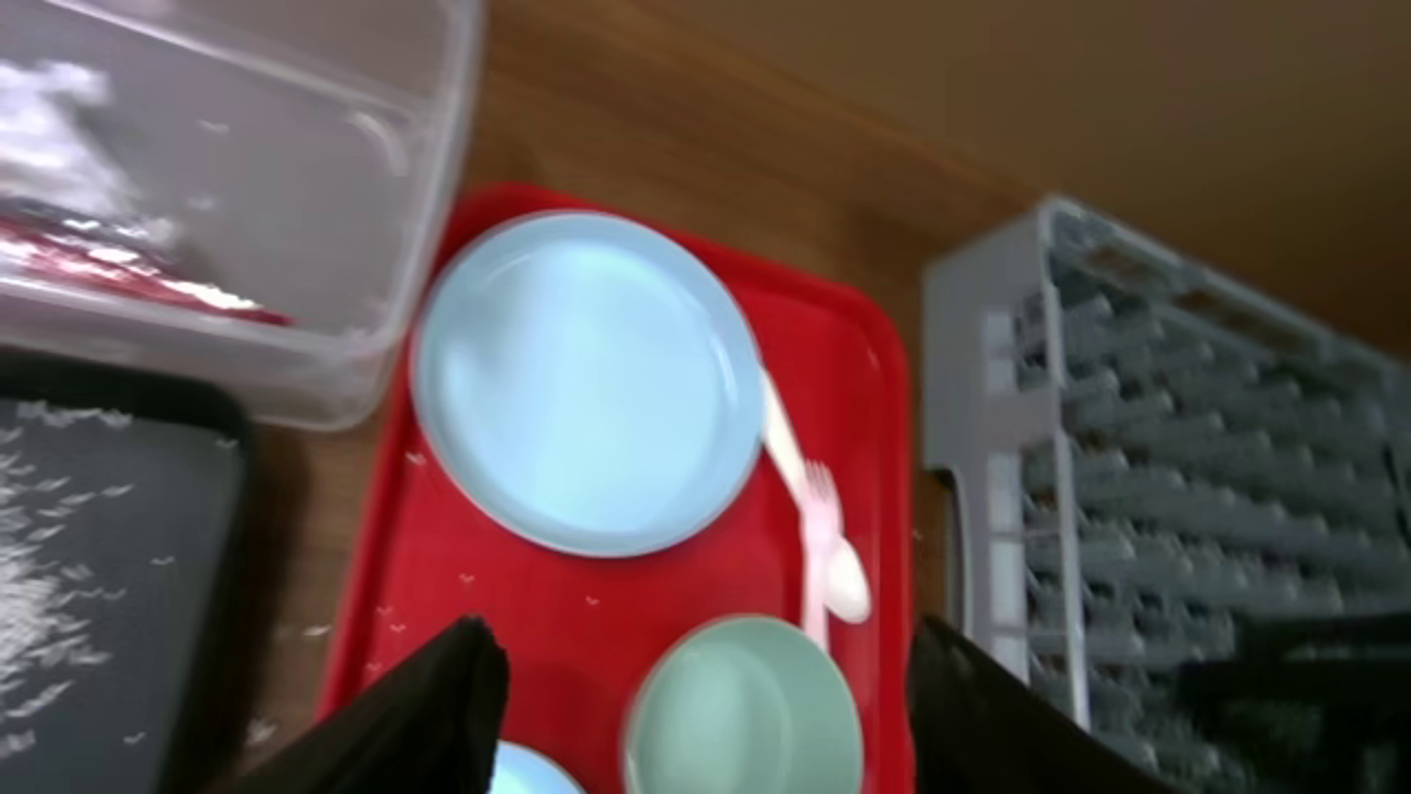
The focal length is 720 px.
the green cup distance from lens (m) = 0.368
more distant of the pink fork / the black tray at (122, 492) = pink fork
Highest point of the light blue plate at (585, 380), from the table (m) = 0.016
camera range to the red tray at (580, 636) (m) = 0.347
